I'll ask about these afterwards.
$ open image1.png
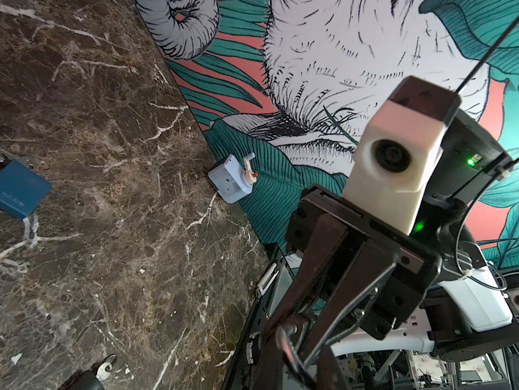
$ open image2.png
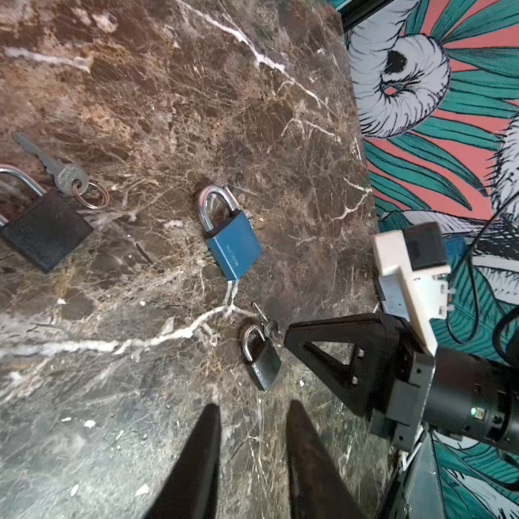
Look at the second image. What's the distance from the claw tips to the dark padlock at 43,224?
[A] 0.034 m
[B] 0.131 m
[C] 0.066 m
B

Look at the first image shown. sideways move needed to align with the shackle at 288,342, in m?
Left: 0.002 m

